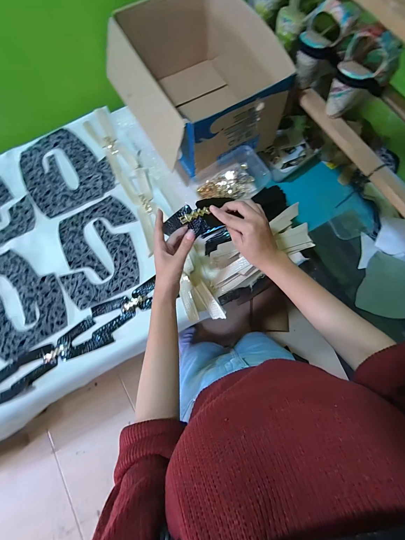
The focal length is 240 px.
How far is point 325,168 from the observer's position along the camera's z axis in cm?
77.4

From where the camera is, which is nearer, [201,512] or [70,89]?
[201,512]

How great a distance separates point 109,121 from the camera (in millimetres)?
670

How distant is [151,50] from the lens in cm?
60.6

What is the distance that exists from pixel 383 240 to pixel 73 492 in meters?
1.567

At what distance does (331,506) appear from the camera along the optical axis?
16.0 cm

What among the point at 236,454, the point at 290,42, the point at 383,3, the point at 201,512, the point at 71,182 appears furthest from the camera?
the point at 71,182

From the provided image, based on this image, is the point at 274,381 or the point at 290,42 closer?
the point at 274,381

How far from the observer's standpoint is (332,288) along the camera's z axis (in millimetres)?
658

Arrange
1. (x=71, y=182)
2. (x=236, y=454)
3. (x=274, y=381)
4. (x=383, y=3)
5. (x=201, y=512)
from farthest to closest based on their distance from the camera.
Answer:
(x=71, y=182), (x=383, y=3), (x=274, y=381), (x=236, y=454), (x=201, y=512)

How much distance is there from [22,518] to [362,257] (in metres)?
1.677

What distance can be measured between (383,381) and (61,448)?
4.507 ft

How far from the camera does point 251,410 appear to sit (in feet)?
0.726

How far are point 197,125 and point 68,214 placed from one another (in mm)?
378

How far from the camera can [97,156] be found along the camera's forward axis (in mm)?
648

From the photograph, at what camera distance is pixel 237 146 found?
1.850 ft

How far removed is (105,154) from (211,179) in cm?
30.2

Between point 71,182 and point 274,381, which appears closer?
point 274,381

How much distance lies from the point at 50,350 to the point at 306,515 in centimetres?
54.7

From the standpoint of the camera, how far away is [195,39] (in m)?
0.617

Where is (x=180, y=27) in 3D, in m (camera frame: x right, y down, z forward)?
(-0.054, -0.596, 0.592)

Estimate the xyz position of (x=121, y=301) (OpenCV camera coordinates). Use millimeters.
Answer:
(-186, 72, 556)

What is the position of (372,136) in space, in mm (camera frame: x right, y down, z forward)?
(509, -399, 721)
